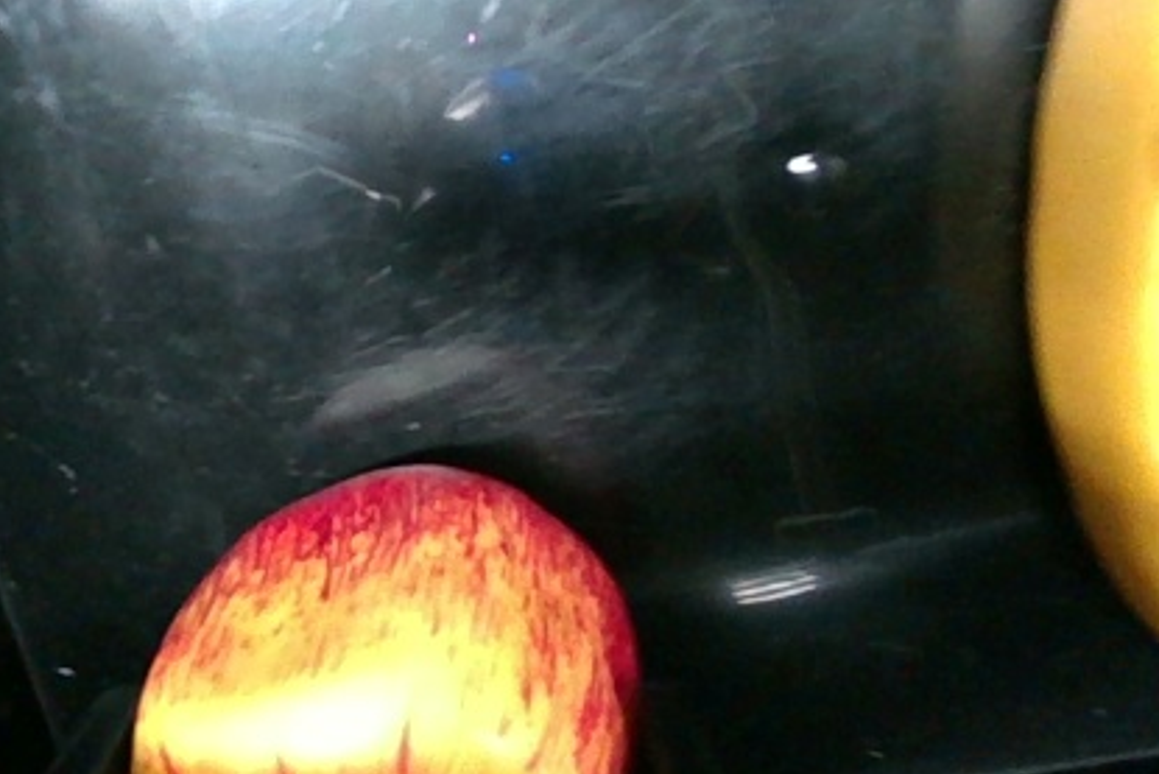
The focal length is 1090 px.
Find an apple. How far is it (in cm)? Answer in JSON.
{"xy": [386, 716], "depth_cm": 12.2}
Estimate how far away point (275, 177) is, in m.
0.168
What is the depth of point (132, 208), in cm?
17.0
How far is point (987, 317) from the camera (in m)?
0.166
